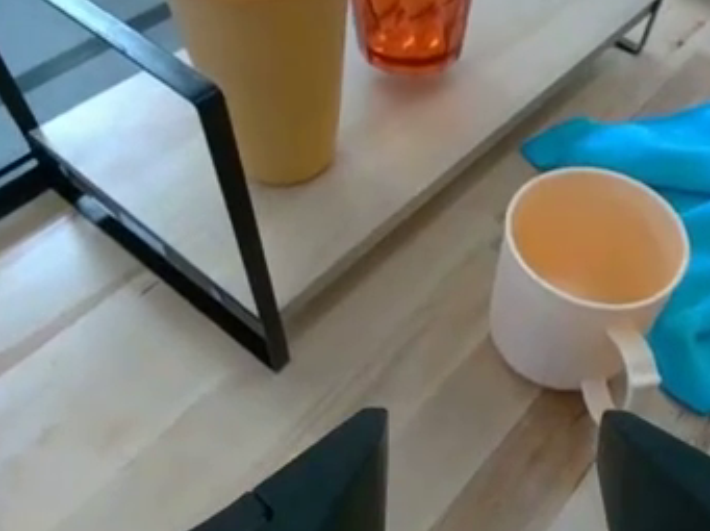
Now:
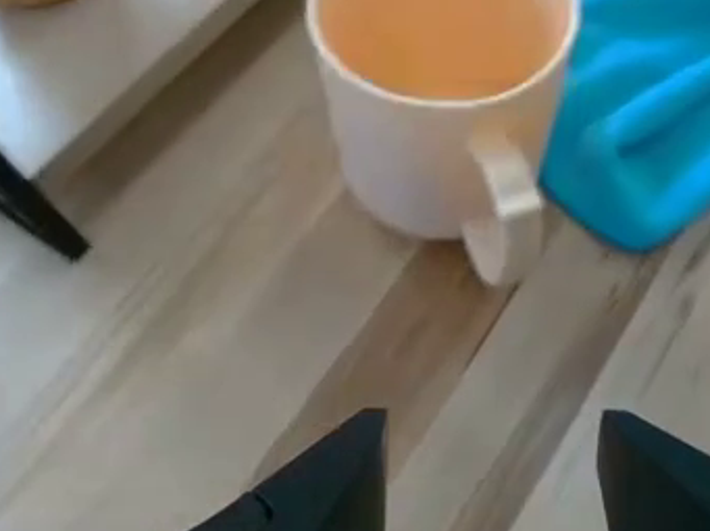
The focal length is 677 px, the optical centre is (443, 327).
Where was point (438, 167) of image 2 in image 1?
[579, 343]
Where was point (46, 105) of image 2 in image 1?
[287, 259]
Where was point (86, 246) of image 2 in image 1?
[287, 361]
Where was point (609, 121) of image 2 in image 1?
[689, 314]
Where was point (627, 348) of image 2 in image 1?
hidden
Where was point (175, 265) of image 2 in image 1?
[353, 385]
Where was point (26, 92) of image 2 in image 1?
[272, 248]
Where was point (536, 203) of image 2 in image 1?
[655, 379]
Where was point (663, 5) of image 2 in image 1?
out of view
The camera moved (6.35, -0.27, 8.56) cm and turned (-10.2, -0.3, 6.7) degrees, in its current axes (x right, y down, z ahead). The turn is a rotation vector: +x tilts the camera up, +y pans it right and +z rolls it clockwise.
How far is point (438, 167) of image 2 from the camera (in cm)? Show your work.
In image 1: (579, 343)
Lens distortion: small
With the camera's turn undone = (579, 343) rotated by (10.2, 0.3, -6.7) degrees = (578, 205)
Parallax in x = 578 - 438 = 140 px
Pixels from centre = 578 - 443 = 135 px
Depth = (focal length * move right - pixels from centre * move ahead) / parallax = (677 * 6.35 - 135 * 8.56) / 140 = (4298.95 - 1155.6) / 140 = 3143.35 / 140 = 22.5 cm
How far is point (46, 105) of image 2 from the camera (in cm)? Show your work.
In image 1: (287, 259)
Lens distortion: small
With the camera's turn undone = (287, 259) rotated by (10.2, 0.3, -6.7) degrees = (272, 154)
Parallax in x = 272 - 46 = 226 px
Pixels from centre = 272 - 443 = -171 px
Depth = (focal length * move right - pixels from centre * move ahead) / parallax = (677 * 6.35 - (-171) * 8.56) / 226 = (4298.95 - (-1463.76)) / 226 = 5762.71 / 226 = 25.5 cm
